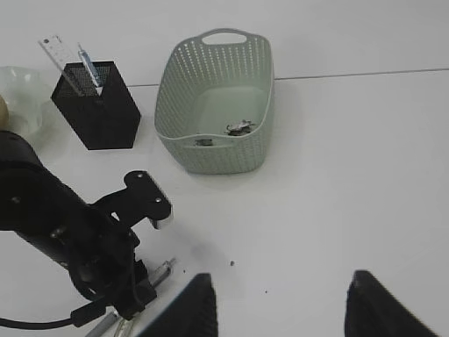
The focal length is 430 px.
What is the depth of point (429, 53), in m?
0.721
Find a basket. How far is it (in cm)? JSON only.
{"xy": [217, 85], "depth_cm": 71.5}
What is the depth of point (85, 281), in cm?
41.4
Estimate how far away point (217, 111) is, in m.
0.691
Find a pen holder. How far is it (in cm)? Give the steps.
Pixel: (103, 120)
Opposite edges: (68, 122), (128, 90)
Size in the image = sqrt((128 - 68)**2 + (122 - 90)**2) = 68 px
Physical size ~ 9.5 cm
Distance = focal length * physical size / size in the image = 430 * 9.5 / 68 = 60.1 cm
